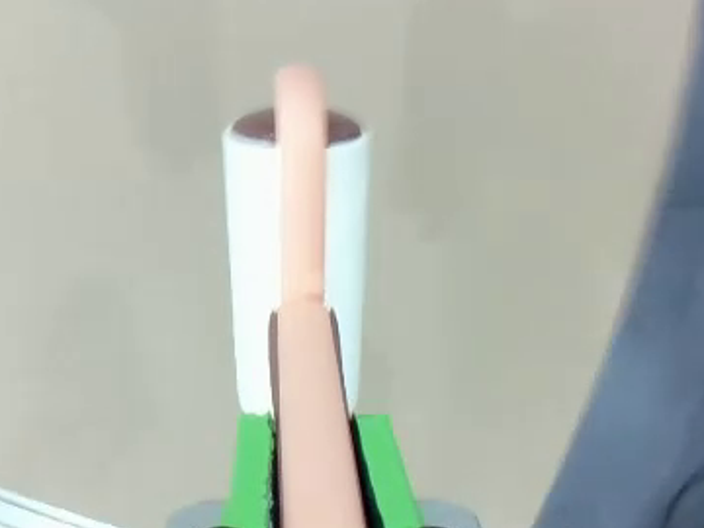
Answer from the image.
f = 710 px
straight-line distance the roller seen at 298,227 to the point at 409,276 - 0.23 m
nearest to cam (the roller seen at 298,227|the point at 409,276) - The roller seen at 298,227
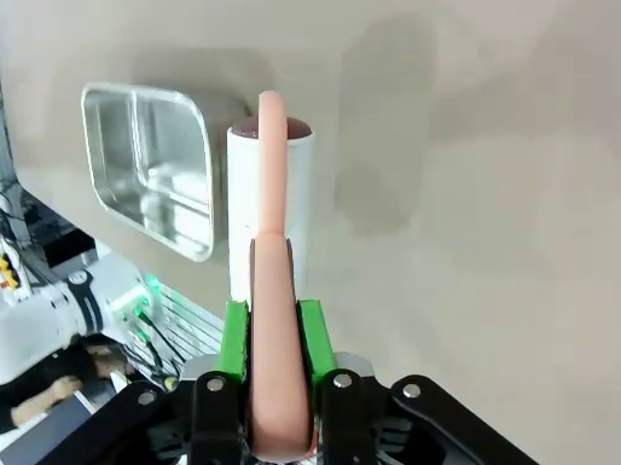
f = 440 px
straight-line distance the pan seen at 151,169 to the roller seen at 271,204 - 0.30 m
nearest to cam (the roller seen at 271,204|the point at 504,232) - The roller seen at 271,204
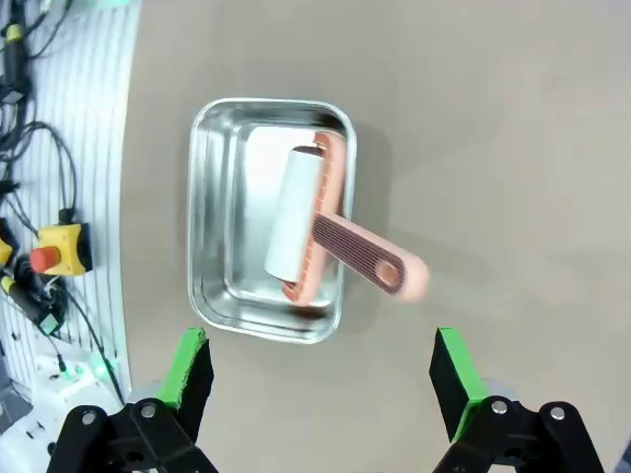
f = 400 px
straight-line distance the point at 104,151 to the pan seen at 221,220 - 0.33 m
nearest to cam (the pan seen at 221,220|the point at 104,151) - The pan seen at 221,220
